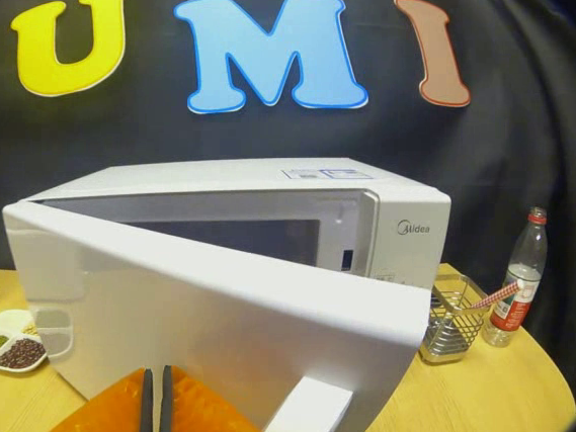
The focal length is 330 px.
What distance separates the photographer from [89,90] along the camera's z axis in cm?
54.2

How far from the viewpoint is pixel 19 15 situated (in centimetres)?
45.6

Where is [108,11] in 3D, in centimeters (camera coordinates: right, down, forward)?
(-31.6, -52.0, 50.6)

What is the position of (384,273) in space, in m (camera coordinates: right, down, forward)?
(0.083, 0.051, 0.267)

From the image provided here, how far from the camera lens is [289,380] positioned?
0.116 meters

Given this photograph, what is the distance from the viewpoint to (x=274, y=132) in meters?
0.616

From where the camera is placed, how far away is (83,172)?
1.901 ft

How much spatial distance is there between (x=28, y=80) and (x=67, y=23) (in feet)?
0.582

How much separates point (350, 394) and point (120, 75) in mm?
687

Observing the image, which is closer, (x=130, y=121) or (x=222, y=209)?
(x=222, y=209)

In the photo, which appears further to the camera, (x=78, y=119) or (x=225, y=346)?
(x=78, y=119)

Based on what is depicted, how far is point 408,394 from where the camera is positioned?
0.309 metres

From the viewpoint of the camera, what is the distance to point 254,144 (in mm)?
619

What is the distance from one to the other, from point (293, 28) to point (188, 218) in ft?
1.752

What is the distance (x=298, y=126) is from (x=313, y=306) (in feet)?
1.821

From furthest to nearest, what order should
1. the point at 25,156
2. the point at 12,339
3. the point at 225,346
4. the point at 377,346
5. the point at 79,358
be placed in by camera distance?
the point at 25,156 > the point at 12,339 > the point at 79,358 > the point at 225,346 > the point at 377,346

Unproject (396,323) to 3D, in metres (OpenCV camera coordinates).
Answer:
(0.038, 0.037, 0.100)

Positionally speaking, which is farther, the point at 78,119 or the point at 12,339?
the point at 78,119

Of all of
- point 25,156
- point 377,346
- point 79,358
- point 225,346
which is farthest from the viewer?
point 25,156

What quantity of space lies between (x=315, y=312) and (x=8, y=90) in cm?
80.5

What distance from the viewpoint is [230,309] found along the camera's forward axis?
119 millimetres

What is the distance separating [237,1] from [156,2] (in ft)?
0.550

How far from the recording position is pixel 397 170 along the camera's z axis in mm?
644
